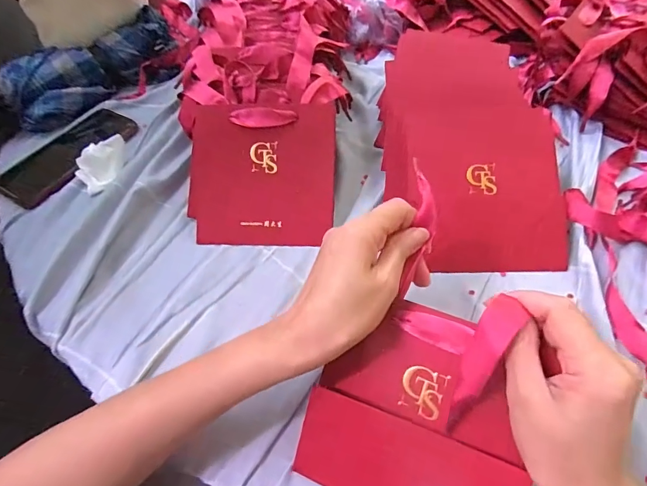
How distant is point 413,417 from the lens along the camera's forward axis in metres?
0.241

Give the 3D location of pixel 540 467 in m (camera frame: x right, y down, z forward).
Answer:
(0.115, 0.119, 0.195)

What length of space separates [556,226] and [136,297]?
393 mm

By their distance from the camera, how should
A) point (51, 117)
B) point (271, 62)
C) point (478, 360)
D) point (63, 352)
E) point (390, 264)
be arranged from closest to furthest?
1. point (478, 360)
2. point (390, 264)
3. point (63, 352)
4. point (271, 62)
5. point (51, 117)

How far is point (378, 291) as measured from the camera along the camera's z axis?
0.737 ft

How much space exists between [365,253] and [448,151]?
19.3 centimetres

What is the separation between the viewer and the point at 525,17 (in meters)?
0.522

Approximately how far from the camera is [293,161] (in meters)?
0.383

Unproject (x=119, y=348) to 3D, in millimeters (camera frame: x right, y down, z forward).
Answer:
(-176, 91, 331)

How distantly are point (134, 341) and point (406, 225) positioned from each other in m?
0.254

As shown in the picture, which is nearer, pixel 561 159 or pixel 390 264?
pixel 390 264

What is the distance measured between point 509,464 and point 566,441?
46 millimetres

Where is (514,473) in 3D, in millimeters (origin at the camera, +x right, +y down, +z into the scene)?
(111, 133, 214)

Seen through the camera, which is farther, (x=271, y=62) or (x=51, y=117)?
(x=51, y=117)

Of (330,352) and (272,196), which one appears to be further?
(272,196)

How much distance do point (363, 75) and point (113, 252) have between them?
389 millimetres

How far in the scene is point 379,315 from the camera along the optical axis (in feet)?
0.744

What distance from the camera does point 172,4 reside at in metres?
0.676

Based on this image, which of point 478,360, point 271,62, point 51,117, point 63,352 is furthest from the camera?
point 51,117

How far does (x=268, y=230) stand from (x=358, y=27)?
1.245 feet

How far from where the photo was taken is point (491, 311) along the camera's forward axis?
0.214 m

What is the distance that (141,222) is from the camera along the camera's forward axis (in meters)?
0.406

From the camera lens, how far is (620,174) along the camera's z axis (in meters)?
0.398
